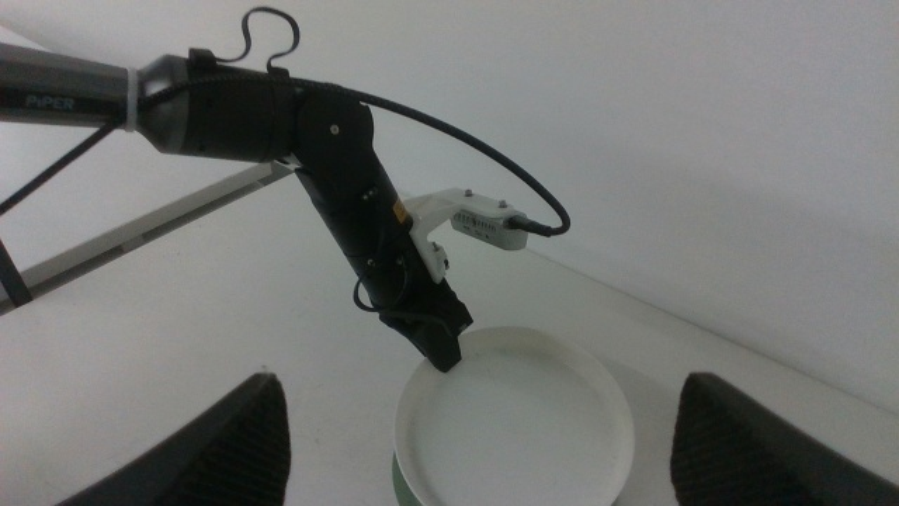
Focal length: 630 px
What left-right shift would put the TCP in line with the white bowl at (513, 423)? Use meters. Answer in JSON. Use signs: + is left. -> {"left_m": -0.047}
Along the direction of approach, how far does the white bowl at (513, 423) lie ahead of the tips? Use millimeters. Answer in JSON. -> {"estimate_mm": 342}
